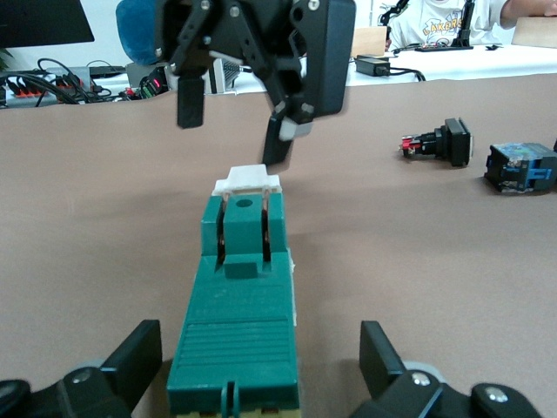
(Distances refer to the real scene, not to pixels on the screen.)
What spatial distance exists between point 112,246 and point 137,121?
34.2 cm

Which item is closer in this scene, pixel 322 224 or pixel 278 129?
pixel 278 129

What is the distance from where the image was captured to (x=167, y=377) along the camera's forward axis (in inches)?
5.69

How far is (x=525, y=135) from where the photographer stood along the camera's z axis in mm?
385

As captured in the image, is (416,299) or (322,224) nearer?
(416,299)

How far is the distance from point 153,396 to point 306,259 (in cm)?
10.9

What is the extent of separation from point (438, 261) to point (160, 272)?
168 mm

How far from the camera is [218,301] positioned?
13.8 centimetres

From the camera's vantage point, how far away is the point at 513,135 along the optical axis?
1.270 ft

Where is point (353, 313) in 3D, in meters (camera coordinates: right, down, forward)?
(0.037, 0.051, 0.170)

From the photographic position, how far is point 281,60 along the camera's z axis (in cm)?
20.9

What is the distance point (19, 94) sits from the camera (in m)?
0.652

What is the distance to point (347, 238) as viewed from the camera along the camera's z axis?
0.743 feet

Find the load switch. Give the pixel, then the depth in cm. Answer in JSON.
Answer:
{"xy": [237, 323], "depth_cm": 12.8}

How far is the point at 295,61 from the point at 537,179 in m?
0.212

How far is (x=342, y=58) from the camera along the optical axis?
19.2cm

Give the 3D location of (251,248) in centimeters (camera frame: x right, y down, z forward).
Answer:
(-1.4, 1.7, 16.3)

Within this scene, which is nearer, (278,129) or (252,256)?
(252,256)
